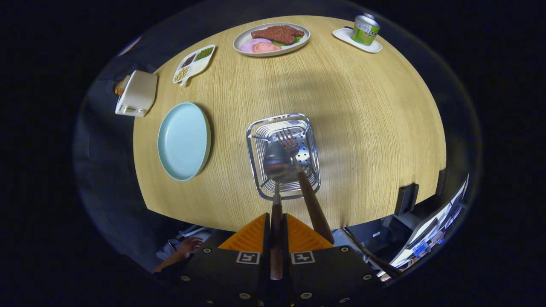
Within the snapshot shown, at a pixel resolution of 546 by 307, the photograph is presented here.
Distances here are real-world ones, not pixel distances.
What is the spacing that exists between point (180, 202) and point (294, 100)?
1.411ft

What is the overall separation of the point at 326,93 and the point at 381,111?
0.123 m

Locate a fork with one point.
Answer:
(305, 183)

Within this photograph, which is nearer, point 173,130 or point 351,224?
point 351,224

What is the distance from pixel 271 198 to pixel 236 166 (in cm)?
10.4

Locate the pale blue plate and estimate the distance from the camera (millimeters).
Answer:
(183, 140), 293 millimeters

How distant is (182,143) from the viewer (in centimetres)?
29.4

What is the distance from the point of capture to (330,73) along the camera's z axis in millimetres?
217

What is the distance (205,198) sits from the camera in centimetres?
30.3

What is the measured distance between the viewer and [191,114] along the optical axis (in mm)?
276

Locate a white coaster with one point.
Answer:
[344, 35]

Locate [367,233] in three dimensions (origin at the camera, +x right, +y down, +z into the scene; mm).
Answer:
(507, 469, 542)

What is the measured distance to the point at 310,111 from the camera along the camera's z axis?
23.8cm

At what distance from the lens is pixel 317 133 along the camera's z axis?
0.792ft

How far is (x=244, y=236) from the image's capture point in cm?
9.1

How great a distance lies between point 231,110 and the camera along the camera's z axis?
10.53 inches

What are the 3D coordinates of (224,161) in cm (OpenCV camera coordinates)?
(-11.0, 0.6, 28.1)

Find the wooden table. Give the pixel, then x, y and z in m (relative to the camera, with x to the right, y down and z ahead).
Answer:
(362, 111), at (0.166, -0.106, 0.216)

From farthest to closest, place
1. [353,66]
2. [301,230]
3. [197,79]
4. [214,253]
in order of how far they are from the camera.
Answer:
[197,79] → [353,66] → [301,230] → [214,253]

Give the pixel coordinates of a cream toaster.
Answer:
(137,94)

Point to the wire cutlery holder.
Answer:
(303, 153)

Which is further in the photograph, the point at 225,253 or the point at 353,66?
the point at 353,66

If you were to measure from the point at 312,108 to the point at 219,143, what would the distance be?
0.204 meters
